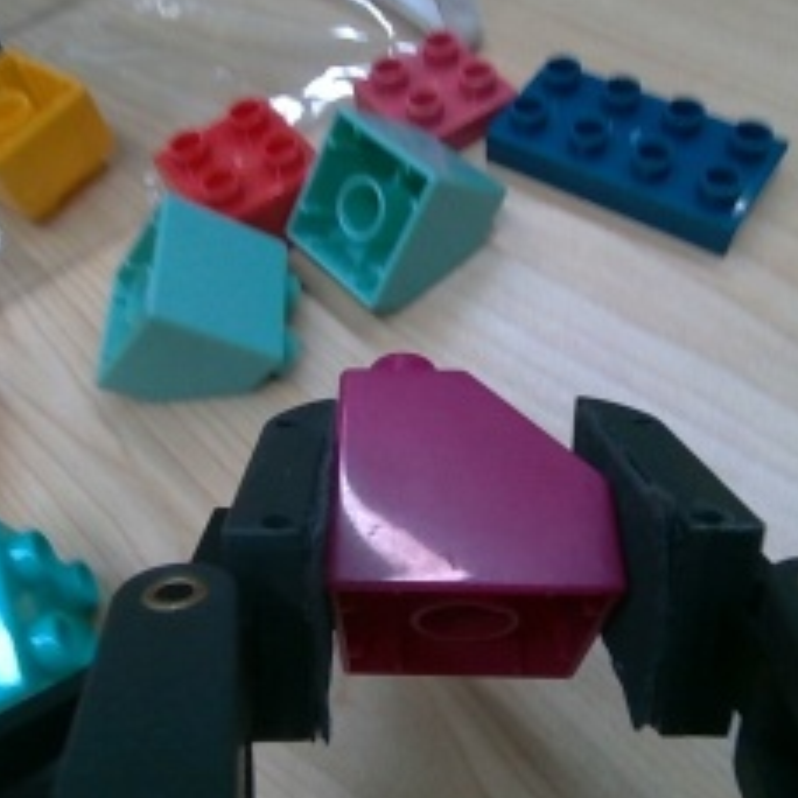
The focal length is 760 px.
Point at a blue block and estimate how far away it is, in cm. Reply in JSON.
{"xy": [673, 166], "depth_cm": 17.3}
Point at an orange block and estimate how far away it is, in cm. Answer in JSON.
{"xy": [19, 134], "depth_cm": 18.1}
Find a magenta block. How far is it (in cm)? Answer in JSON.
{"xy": [470, 561], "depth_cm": 8.2}
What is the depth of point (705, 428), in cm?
15.2
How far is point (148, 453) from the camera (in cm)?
16.2
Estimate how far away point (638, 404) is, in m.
0.156
